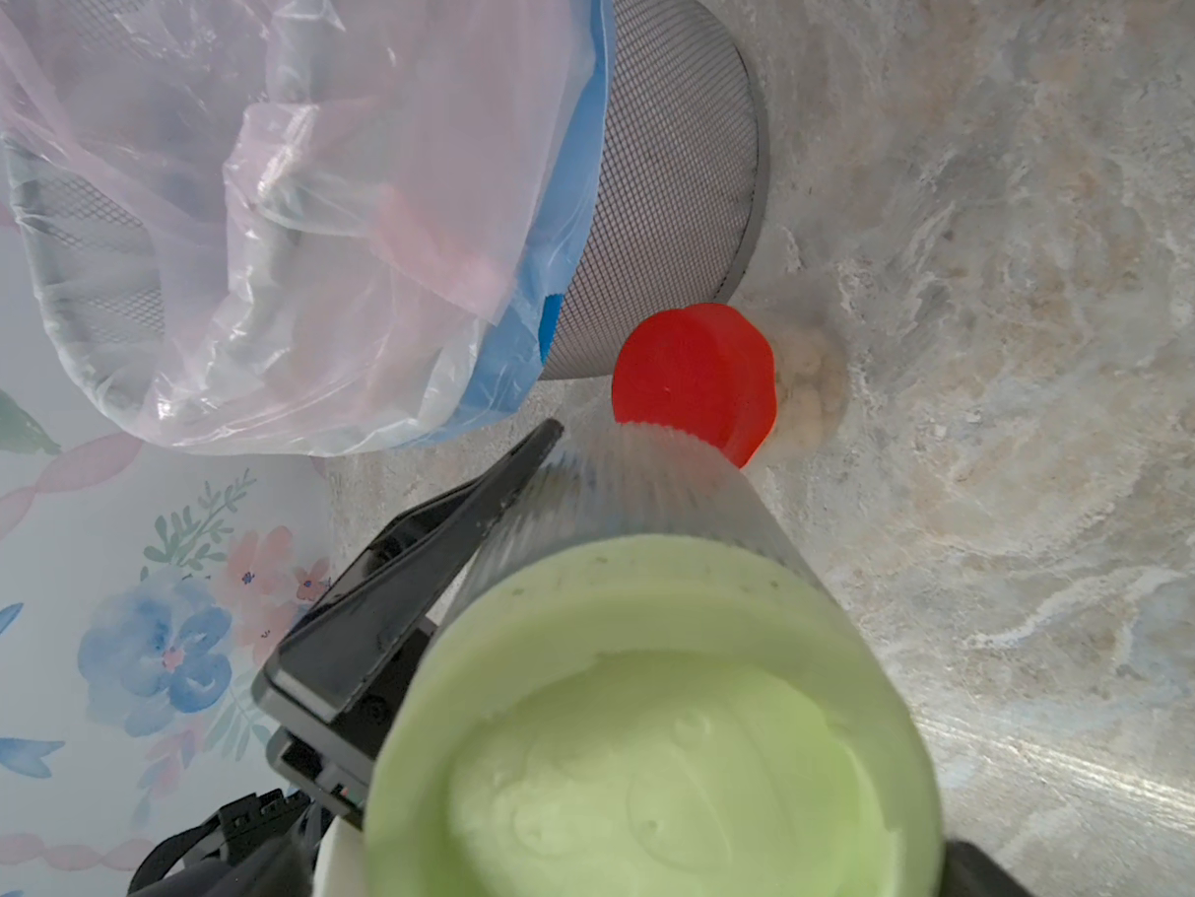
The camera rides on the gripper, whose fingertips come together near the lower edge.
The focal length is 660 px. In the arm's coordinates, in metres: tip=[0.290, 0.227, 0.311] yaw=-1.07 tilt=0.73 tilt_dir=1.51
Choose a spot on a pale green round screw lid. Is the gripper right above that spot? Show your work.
Pale green round screw lid: pixel (653, 798)
Spot straight below the gripper: (632, 875)
Offset right in the image ≈ 0.005 m
Offset up in the image ≈ 0.013 m
Image right, in the arm's axes = (cos(yaw), sin(yaw)) = (cos(-1.07), sin(-1.07)) = (0.480, -0.877)
Image up, in the arm's axes = (-sin(yaw), cos(yaw)) = (0.877, 0.480)
Move = offset right · image right + offset up · image up = 0.005 · (0.480, -0.877) + 0.013 · (0.877, 0.480) = (0.014, 0.002) m
New position = tip + move = (0.290, 0.227) + (0.014, 0.002) = (0.304, 0.229) m
Distance to move = √(0.014² + 0.002²) = 0.014 m
Lined up (within 0.02 m)? 0.014 < 0.02, so yes
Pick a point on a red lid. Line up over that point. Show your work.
Red lid: pixel (693, 379)
Spot straight below the gripper: (632, 875)
Offset right in the image ≈ -0.095 m (measured in the arm's xy plane; from this camera angle, the point appears right of the landing spot)
Offset up in the image ≈ 0.077 m
Image right, in the arm's axes = (cos(yaw), sin(yaw)) = (cos(-1.07), sin(-1.07)) = (0.480, -0.877)
Image up, in the arm's axes = (-sin(yaw), cos(yaw)) = (0.877, 0.480)
Move = offset right · image right + offset up · image up = -0.095 · (0.480, -0.877) + 0.077 · (0.877, 0.480) = (0.022, 0.120) m
New position = tip + move = (0.290, 0.227) + (0.022, 0.120) = (0.312, 0.347) m
Distance to move = √(0.022² + 0.120²) = 0.122 m
Lined up before moving (within 0.02 m)? 0.122 ≥ 0.02, so no
